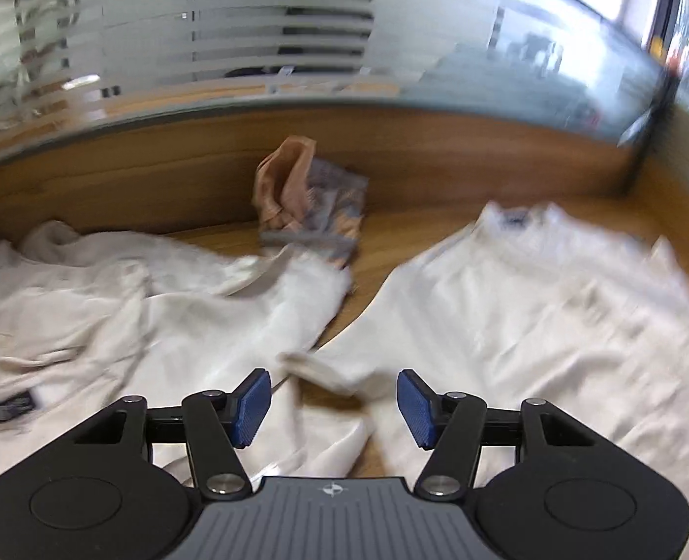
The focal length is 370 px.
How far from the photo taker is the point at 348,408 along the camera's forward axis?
0.259 m

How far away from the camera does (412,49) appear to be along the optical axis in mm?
341

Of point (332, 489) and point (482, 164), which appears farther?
point (482, 164)

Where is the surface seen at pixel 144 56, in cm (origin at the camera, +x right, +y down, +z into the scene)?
(-18.2, -20.8, 25.8)

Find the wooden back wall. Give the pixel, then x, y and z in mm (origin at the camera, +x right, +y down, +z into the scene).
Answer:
[146, 170], at (-199, -112, 323)

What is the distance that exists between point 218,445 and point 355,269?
0.304 m

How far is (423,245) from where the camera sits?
413 mm

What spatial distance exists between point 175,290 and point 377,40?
1.036ft

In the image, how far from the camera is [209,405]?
88mm

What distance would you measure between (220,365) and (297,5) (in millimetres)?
328

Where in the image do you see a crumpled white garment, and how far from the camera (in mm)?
[97,312], 262 mm

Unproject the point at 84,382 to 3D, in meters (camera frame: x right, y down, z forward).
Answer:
(-0.198, 0.077, 0.222)

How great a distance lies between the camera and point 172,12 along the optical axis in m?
0.240

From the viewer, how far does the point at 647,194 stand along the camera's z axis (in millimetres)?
601

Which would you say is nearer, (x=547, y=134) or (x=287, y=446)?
(x=287, y=446)

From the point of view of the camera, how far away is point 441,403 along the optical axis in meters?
0.101

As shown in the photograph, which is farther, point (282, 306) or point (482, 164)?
point (482, 164)

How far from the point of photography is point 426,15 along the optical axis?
1.034 feet

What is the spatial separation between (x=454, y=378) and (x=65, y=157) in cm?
42.1
